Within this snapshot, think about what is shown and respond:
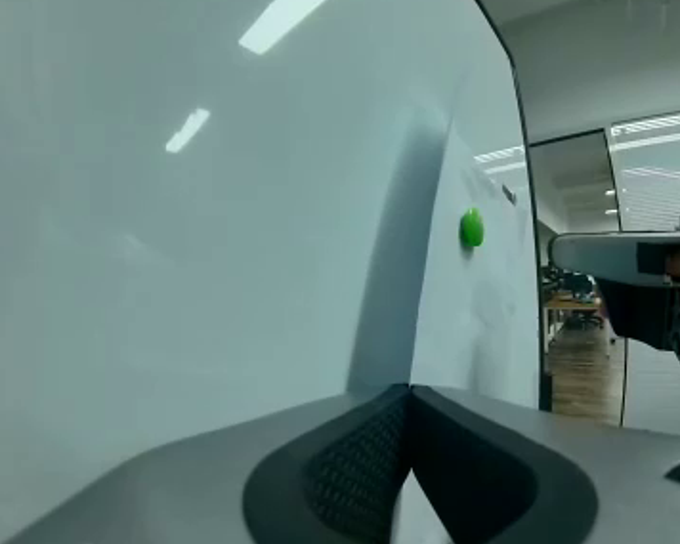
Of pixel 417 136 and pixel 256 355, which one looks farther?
pixel 417 136

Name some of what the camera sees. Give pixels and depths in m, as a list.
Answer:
- paper (459, 302): 0.183 m
- green magnet (470, 231): 0.185 m

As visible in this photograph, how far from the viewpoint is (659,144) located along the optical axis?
3.675ft

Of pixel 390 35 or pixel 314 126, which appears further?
pixel 390 35

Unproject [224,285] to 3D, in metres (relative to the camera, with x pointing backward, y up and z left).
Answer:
(-0.086, -0.004, 0.034)

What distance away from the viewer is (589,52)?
4.490ft

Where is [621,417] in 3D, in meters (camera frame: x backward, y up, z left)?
(-1.414, -1.192, -2.027)

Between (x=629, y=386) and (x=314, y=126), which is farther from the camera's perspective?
(x=629, y=386)

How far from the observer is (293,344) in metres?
0.101

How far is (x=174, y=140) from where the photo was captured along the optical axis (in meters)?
0.075

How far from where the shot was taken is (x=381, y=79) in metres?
0.133

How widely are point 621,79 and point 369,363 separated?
2.783 meters

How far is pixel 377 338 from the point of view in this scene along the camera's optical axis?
129 mm

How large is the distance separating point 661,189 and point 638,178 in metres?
0.191

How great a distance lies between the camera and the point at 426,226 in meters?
0.159

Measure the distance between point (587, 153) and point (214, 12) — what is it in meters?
2.748

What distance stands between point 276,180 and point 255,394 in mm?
70

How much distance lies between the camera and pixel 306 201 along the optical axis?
0.344 feet
